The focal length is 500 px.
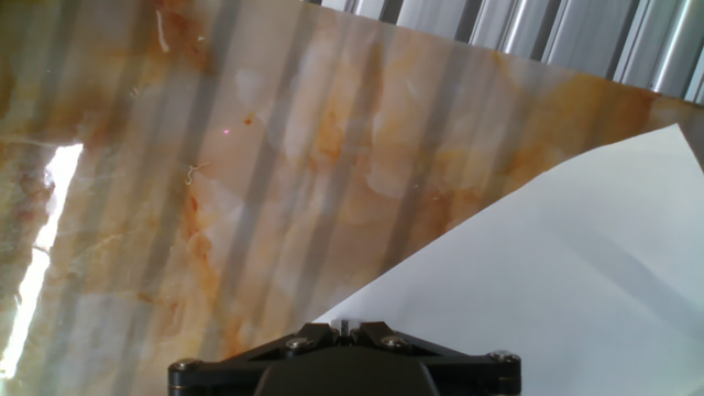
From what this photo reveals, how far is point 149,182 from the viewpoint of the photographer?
262mm

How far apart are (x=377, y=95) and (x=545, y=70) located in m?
0.09

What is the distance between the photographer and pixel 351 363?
0.342 ft

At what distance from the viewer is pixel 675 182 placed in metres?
0.25

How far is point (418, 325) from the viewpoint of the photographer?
0.852ft

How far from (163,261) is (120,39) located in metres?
0.12

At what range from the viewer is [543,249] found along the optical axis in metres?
0.26

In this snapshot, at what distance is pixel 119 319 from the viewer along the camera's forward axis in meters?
0.27

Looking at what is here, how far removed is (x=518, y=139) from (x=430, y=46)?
6.6cm

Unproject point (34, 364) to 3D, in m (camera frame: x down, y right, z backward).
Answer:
(0.093, -0.175, -0.272)

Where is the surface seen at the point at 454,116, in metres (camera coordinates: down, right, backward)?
(-0.040, 0.051, -0.257)

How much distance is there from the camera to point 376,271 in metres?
0.27

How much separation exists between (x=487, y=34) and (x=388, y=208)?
0.10 m

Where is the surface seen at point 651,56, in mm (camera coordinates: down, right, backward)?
(-70, 151, -254)

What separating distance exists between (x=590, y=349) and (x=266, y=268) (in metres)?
0.18

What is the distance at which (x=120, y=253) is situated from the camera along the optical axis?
26.6 cm

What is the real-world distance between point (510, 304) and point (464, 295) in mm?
25

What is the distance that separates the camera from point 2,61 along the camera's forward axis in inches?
10.10
